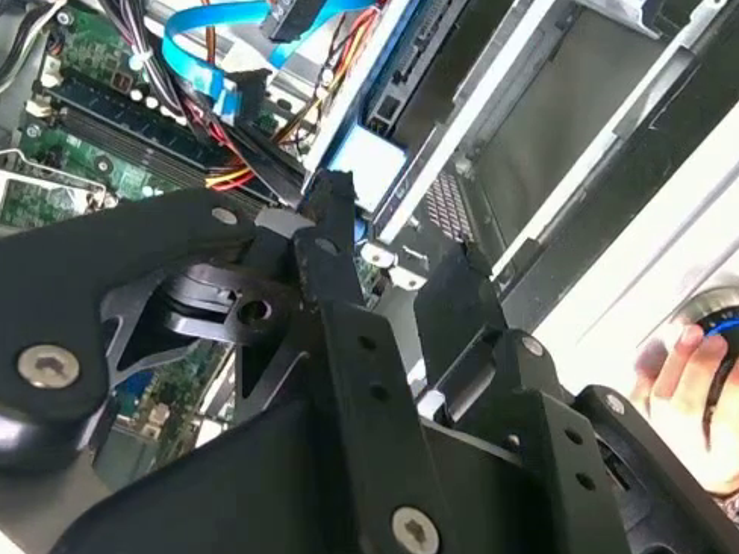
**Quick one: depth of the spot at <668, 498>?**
9.7 centimeters.

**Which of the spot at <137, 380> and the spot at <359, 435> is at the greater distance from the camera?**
The spot at <137, 380>.

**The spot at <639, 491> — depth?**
10.3 centimeters.

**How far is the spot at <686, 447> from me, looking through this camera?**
42.0 centimeters.

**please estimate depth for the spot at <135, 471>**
40.8 centimeters.

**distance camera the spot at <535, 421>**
9.5 centimeters.

